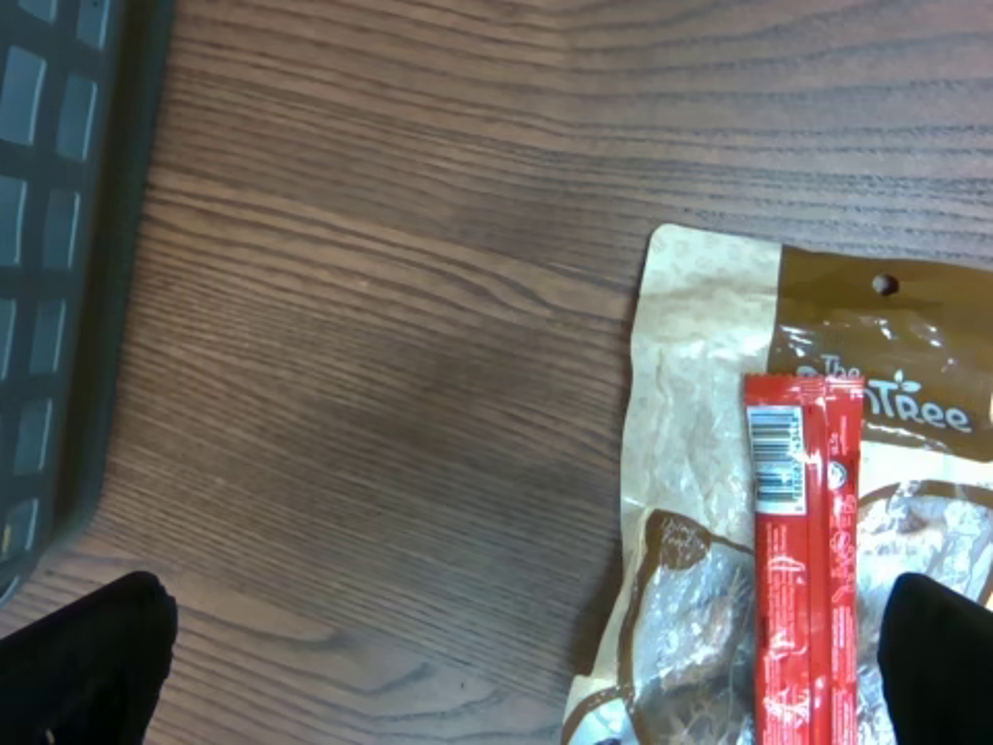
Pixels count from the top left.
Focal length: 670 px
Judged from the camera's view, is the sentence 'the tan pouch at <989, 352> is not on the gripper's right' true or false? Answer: False.
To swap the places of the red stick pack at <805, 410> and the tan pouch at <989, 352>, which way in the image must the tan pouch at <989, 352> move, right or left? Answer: Left.
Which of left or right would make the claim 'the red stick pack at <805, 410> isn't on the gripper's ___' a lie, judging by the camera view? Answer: Right.
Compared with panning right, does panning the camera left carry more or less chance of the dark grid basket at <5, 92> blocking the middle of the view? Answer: More.
